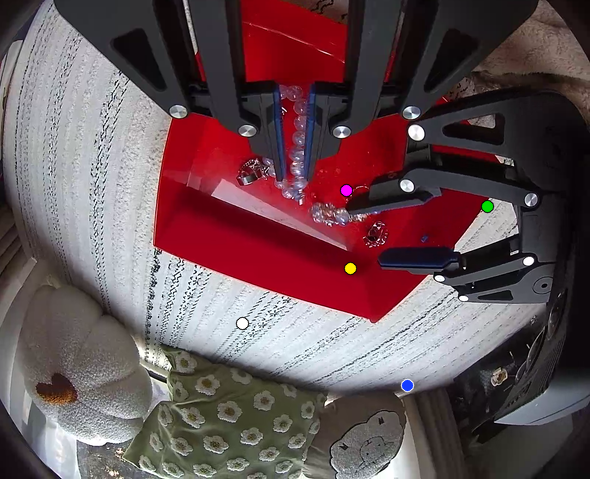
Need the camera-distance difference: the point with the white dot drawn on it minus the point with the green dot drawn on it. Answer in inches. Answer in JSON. {"value_in": 4.0}
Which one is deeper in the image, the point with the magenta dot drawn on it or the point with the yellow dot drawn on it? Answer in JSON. {"value": "point with the yellow dot drawn on it"}
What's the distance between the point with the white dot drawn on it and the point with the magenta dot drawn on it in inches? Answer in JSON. {"value_in": 8.8}
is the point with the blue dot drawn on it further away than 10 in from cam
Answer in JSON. {"value": true}
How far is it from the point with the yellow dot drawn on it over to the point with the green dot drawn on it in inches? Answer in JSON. {"value_in": 7.1}
